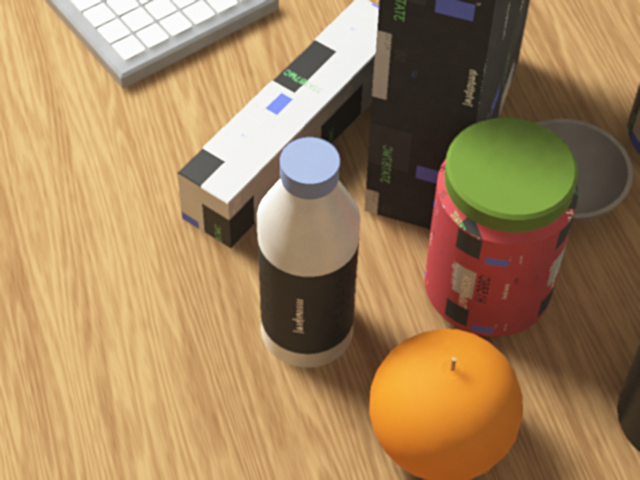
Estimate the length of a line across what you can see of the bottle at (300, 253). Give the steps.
Actual size ≈ 5.3 cm
Edges: (258, 253), (357, 253)
Apparent size = 357 - 258 = 99 px
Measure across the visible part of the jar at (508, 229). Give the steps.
Actual size ≈ 7.5 cm
Edges: (434, 209), (565, 245)
Apparent size = √((565 - 434)² + (245 - 209)²) = 136 px
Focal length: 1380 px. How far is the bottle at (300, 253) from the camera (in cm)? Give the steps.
Distance = focal length · actual size / apparent size = 1380 · 5.3 / 99 = 73.9 cm
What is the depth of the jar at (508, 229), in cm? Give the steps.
Distance = focal length · actual size / apparent size = 1380 · 7.5 / 136 = 76.1 cm
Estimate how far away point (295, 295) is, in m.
0.744
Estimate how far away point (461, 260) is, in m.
0.764
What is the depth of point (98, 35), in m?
0.940
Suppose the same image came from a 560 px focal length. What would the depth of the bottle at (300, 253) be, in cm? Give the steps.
Distance = focal length · actual size / apparent size = 560 · 5.3 / 99 = 30.0 cm
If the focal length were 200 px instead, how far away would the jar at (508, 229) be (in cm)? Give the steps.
Distance = focal length · actual size / apparent size = 200 · 7.5 / 136 = 11.0 cm
